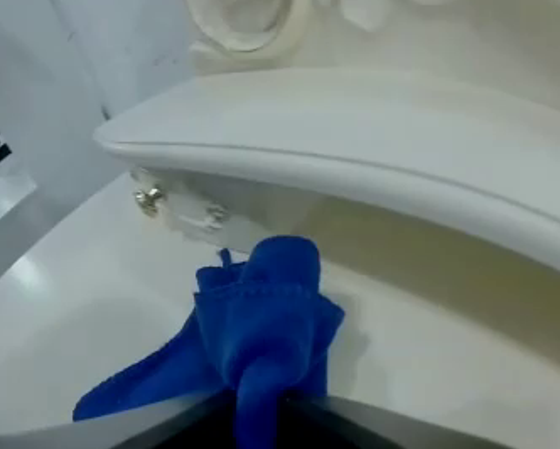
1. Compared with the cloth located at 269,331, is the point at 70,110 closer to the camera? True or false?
False
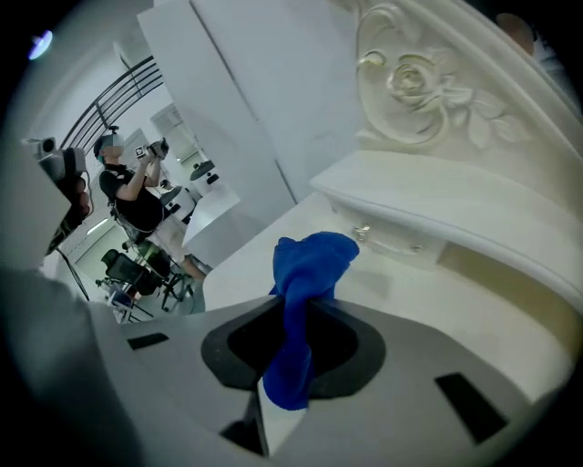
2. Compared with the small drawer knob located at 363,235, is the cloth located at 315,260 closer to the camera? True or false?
True
